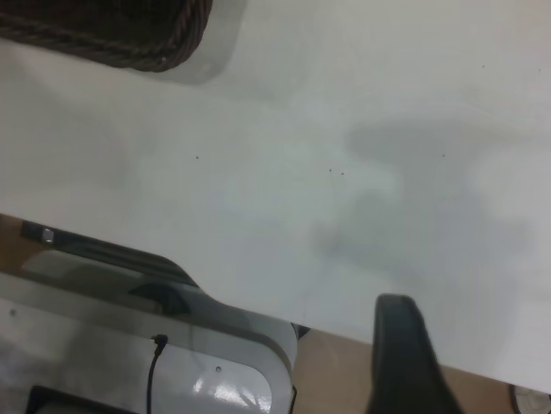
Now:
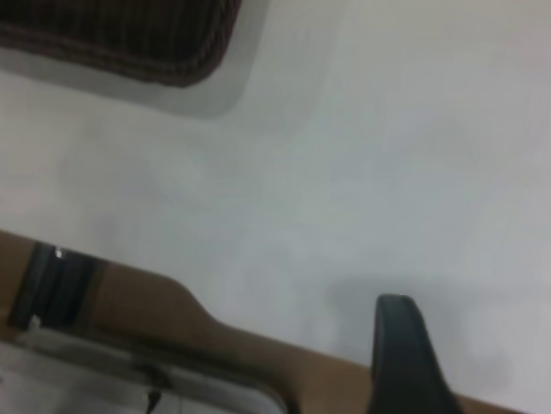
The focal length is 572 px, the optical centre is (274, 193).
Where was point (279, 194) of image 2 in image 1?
[274, 169]
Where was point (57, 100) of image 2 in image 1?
[26, 64]
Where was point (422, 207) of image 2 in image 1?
[428, 182]
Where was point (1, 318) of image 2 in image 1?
[13, 228]
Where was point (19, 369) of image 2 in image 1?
[29, 302]
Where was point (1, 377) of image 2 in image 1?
[13, 310]
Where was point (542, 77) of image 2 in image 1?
out of view
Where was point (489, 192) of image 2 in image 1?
[503, 165]
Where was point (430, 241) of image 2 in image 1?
[436, 219]
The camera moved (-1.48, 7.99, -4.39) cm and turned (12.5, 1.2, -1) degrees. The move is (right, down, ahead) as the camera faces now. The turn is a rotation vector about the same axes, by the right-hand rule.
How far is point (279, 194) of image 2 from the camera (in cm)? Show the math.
In image 1: (274, 169)
Lens distortion: small
With the camera's turn undone = (274, 169) rotated by (-12.5, -1.2, 1) degrees = (261, 295)
Parallax in y = 295 - 194 = 101 px
Pixels from centre = 295 - 193 = 102 px
Depth = (focal length * move down - pixels from centre * move ahead) / parallax = (572 * 7.99 - 102 * (-4.39)) / 101 = (4570.28 - (-447.78)) / 101 = 5018.06 / 101 = 49.7 cm
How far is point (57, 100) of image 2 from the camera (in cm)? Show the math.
In image 1: (26, 64)
Lens distortion: small
With the camera's turn undone = (26, 64) rotated by (-12.5, -1.2, 1) degrees = (19, 186)
Parallax in y = 186 - 100 = 86 px
Pixels from centre = 186 - 193 = -7 px
Depth = (focal length * move down - pixels from centre * move ahead) / parallax = (572 * 7.99 - (-7) * (-4.39)) / 86 = (4570.28 - 30.73) / 86 = 4539.55 / 86 = 52.8 cm
